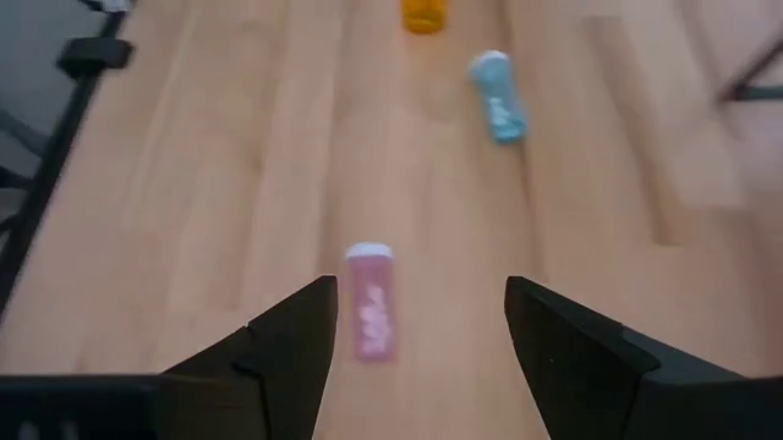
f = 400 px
[request] For alignment with the teal vial @ (498, 95), what lateral step should the arm take? Answer in a sentence.
[reply] To be in line with the teal vial @ (498, 95), the fingertips should slide 6.6 cm to the right.
[request] need the TCP aimed at the teal vial @ (498, 95), camera frame up or down? Answer in a sentence.
[reply] To aim directly at the teal vial @ (498, 95), the end effector must shift, in its own camera frame, up.
[request] Would you say the end effector should go up or down, in its camera view, to point directly at the small pink plastic vial @ (370, 303)? Answer in a sentence.
[reply] Per the wrist feed, pointing the jaws at the small pink plastic vial @ (370, 303) needs a move down.
[request] Moving forward 40 cm along where it's aimed, does the hand stay short of the teal vial @ (498, 95)? Yes or no?
[reply] no
[request] how far ahead along the gripper direction is the small pink plastic vial @ (370, 303)
Answer in a sentence.
[reply] Only counting the approach direction, the small pink plastic vial @ (370, 303) is forward of the fingertip plane by 10.5 cm.
